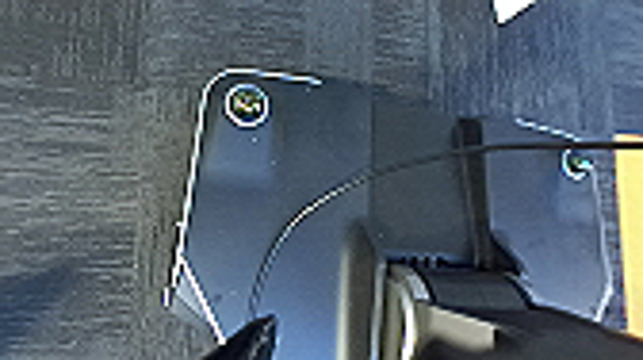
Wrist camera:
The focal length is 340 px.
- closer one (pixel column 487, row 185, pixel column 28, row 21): Pixel column 487, row 185
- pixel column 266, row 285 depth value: 16.0in
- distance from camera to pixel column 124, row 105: 25.2in
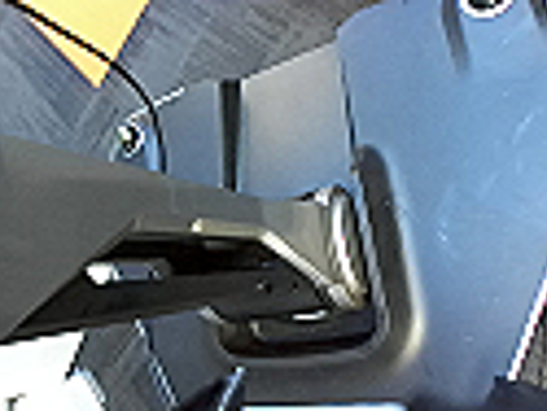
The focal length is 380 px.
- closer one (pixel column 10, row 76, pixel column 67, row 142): Pixel column 67, row 142
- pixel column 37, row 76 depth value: 50.4in
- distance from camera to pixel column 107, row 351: 38.2in
